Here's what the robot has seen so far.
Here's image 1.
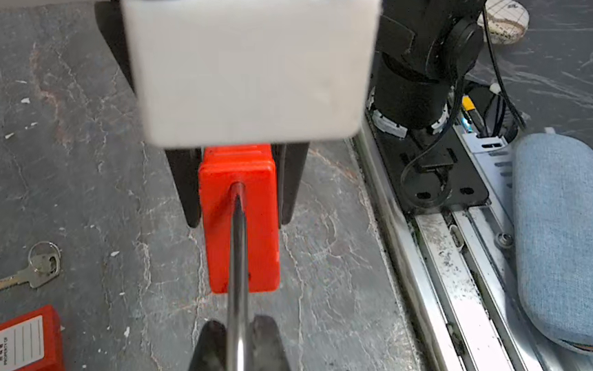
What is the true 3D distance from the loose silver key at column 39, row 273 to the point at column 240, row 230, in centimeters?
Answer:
29.9 cm
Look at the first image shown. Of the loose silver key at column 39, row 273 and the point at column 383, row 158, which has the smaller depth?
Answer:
the loose silver key at column 39, row 273
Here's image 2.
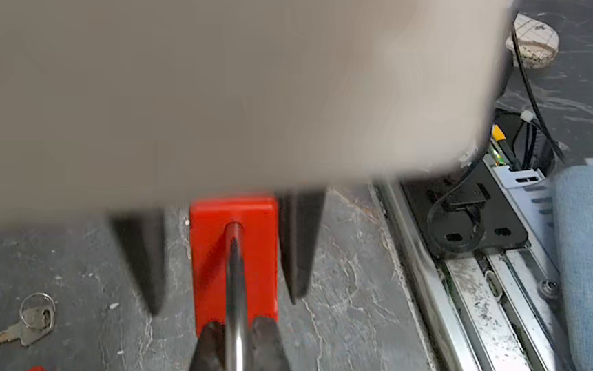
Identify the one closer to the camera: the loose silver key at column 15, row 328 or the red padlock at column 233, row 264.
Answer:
the red padlock
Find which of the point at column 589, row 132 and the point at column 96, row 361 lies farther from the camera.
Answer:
the point at column 589, row 132
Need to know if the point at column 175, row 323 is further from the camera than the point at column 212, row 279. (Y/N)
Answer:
Y
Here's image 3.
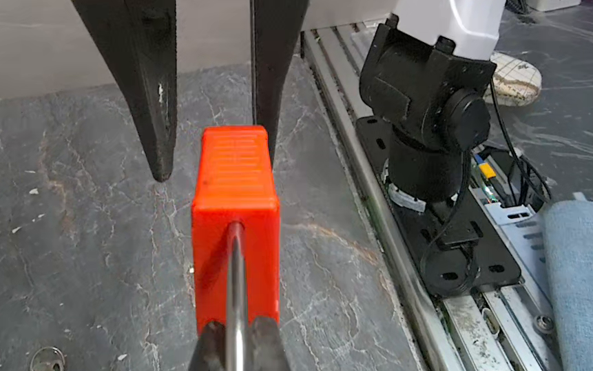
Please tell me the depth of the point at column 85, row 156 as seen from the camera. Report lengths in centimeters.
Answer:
49.9 cm
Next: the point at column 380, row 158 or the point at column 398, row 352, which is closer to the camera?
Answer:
the point at column 398, row 352
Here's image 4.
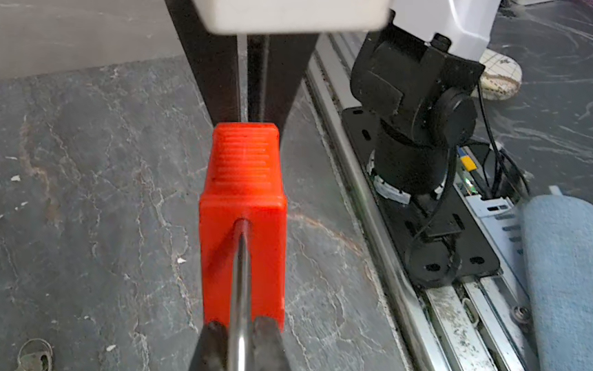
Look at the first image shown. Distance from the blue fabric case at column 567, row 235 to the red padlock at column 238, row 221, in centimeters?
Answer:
30.5 cm
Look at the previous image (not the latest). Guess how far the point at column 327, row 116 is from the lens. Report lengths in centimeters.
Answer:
54.0 cm
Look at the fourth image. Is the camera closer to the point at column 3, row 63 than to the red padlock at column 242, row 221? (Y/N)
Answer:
N
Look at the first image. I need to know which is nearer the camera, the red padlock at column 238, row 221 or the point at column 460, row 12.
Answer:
the red padlock at column 238, row 221
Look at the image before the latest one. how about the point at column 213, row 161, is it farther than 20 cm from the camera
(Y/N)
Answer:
N
